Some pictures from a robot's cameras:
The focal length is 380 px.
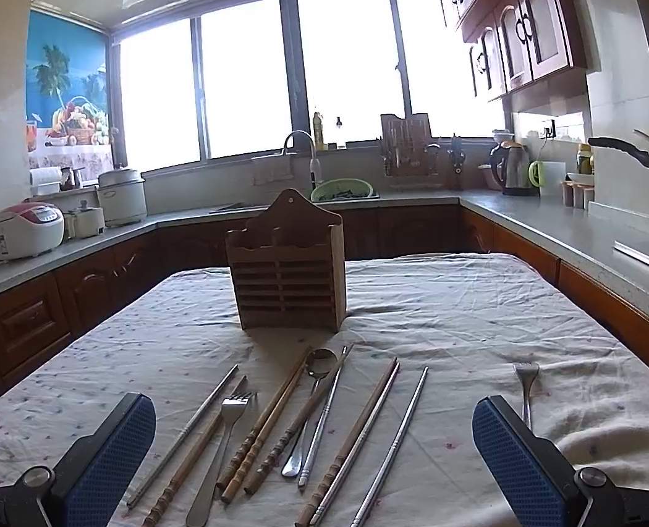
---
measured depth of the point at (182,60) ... 7 feet
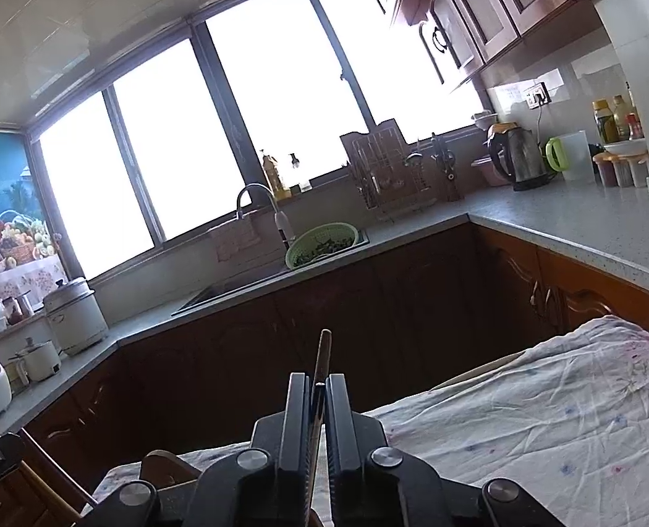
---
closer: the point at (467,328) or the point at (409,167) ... the point at (467,328)
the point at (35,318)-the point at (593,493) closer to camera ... the point at (593,493)
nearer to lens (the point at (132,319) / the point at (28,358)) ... the point at (28,358)
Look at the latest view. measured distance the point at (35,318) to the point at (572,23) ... 8 feet
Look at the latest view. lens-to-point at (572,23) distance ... 2 feet
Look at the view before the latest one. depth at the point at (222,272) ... 3 feet
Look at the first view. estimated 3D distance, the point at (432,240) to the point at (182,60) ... 7 feet
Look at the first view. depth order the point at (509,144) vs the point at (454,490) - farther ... the point at (509,144)
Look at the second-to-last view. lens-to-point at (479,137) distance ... 7 feet
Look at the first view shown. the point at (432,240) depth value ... 5 feet
